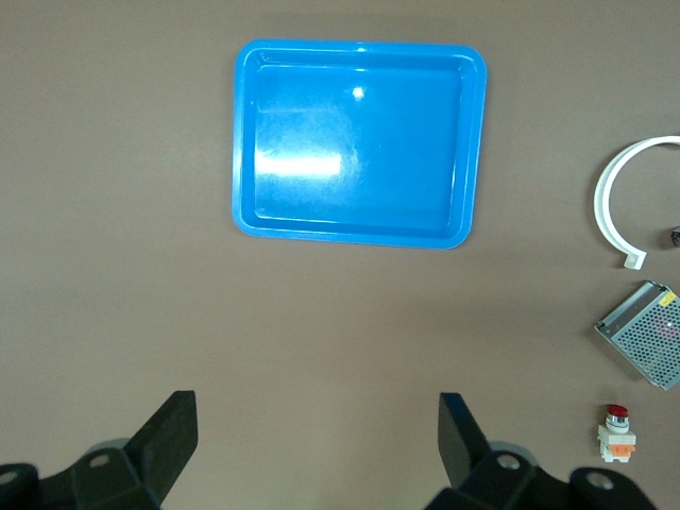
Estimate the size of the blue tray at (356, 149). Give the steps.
Actual size: about 33.3 cm
Edge pixels: (233, 137), (479, 148)
Size in pixels = sqrt((479 - 233)^2 + (148 - 137)^2) = 246 px
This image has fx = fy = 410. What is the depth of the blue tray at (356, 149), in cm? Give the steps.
Distance = focal length * actual size / size in pixels = 410 * 33.3 / 246 = 55.5 cm
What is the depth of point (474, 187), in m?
0.55
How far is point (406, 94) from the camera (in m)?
0.56
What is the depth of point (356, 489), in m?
0.66
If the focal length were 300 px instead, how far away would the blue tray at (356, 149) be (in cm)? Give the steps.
Distance = focal length * actual size / size in pixels = 300 * 33.3 / 246 = 40.6 cm
